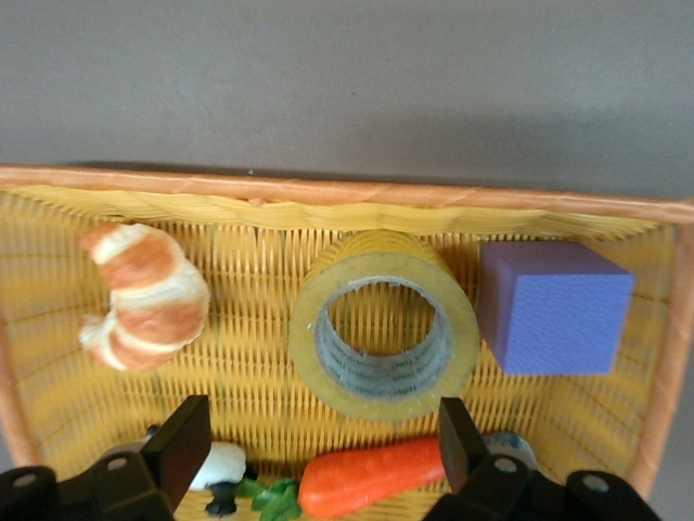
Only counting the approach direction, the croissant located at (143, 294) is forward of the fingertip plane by 8.0 cm.
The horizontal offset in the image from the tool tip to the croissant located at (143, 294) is 10.9 cm left.
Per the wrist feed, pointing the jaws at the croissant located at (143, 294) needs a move up.
